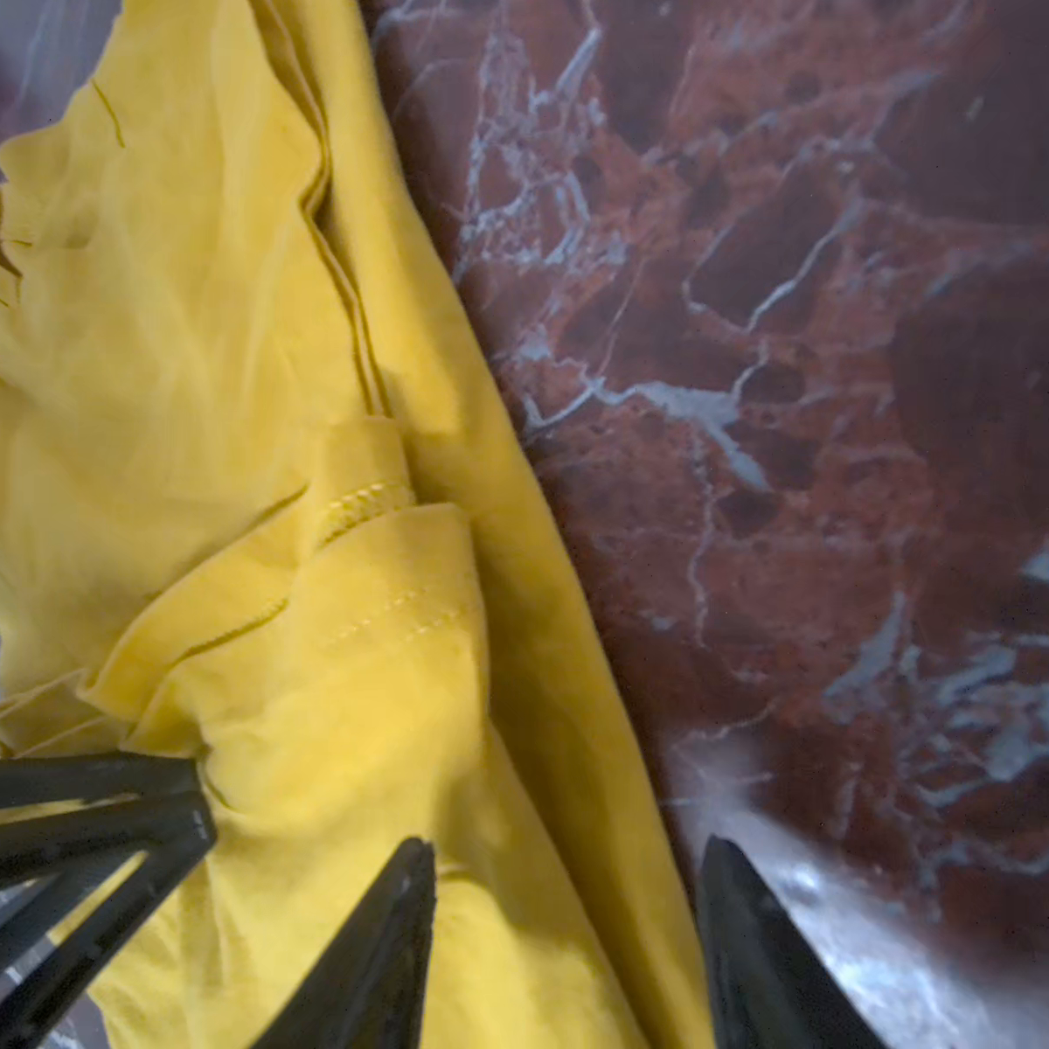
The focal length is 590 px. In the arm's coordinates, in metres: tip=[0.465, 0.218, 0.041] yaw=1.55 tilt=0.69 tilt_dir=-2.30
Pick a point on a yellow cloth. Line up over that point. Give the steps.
Yellow cloth: pixel (252, 537)
Where the gripper would land: (612, 806)
Offset right in the image ≈ -0.090 m
Offset up in the image ≈ 0.046 m
Image right, in the arm's axes = (cos(yaw), sin(yaw)) = (cos(1.55), sin(1.55)) = (0.021, 1.000)
Image up, in the arm's axes = (-sin(yaw), cos(yaw)) = (-1.000, 0.021)
Move = offset right · image right + offset up · image up = -0.090 · (0.021, 1.000) + 0.046 · (-1.000, 0.021) = (-0.048, -0.089) m
New position = tip + move = (0.465, 0.218) + (-0.048, -0.089) = (0.417, 0.129) m
Distance to move = √((-0.048)² + (-0.089)²) = 0.101 m
Already lined up (within 0.02 m)? 0.101 ≥ 0.02, so no
